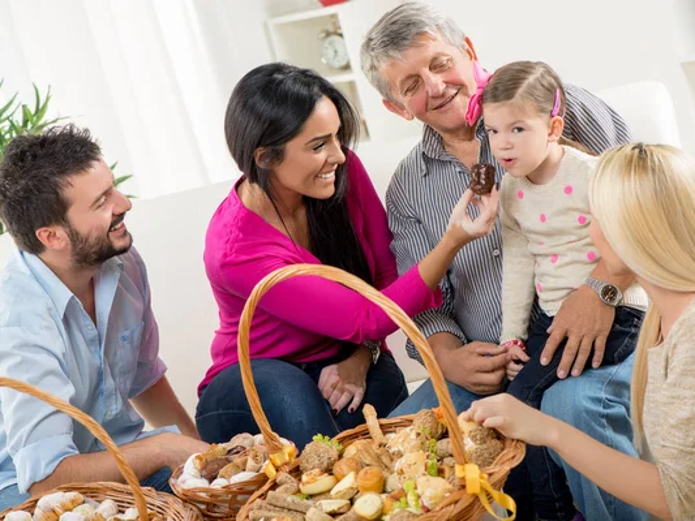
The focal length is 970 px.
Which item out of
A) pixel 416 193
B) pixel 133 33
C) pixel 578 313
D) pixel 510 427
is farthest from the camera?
pixel 133 33

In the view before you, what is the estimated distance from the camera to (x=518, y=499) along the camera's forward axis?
1.98 m

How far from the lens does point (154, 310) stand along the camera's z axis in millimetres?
2419

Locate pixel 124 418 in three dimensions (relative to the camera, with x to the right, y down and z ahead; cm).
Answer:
(-50, 36, 219)

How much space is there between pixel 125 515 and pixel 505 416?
650 mm

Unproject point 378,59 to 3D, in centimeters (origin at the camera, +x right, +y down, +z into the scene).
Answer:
(7, -44, 209)

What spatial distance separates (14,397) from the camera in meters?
1.90

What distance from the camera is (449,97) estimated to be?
2051 millimetres

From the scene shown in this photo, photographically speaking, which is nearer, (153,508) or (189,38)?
(153,508)

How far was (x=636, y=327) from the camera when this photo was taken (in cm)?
181

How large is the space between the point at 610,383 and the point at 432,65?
2.51 ft

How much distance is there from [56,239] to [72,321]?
0.18m

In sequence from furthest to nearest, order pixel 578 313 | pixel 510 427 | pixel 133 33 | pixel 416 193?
1. pixel 133 33
2. pixel 416 193
3. pixel 578 313
4. pixel 510 427

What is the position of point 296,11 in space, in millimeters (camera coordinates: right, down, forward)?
(-235, -1154, 4470)

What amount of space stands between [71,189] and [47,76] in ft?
7.02

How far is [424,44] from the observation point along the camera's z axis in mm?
2040

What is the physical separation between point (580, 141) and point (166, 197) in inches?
42.6

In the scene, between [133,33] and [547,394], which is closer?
[547,394]

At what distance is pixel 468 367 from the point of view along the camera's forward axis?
2004 millimetres

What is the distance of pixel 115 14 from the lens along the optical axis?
165 inches

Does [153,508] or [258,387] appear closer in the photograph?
[153,508]

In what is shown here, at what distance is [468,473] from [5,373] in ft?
3.49

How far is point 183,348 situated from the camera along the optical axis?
95.7 inches
